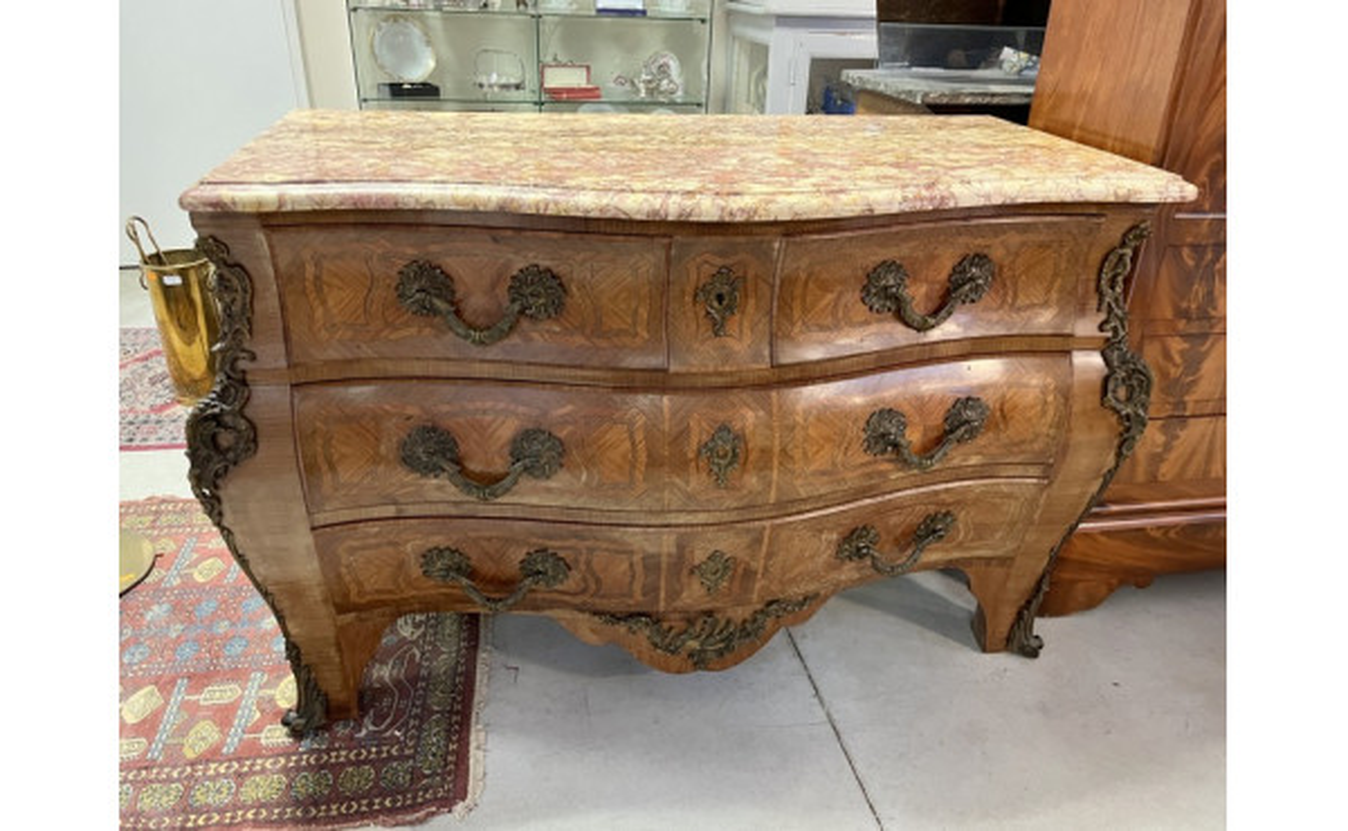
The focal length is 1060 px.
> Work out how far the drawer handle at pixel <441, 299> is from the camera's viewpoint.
127.6 centimetres
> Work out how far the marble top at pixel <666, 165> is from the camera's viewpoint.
133.6 centimetres
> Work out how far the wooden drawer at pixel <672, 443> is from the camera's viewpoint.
136.7 centimetres
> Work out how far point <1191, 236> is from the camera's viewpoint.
162.9 centimetres
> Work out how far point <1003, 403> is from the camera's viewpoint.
149.3 centimetres
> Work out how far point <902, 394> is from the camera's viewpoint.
144.1 centimetres
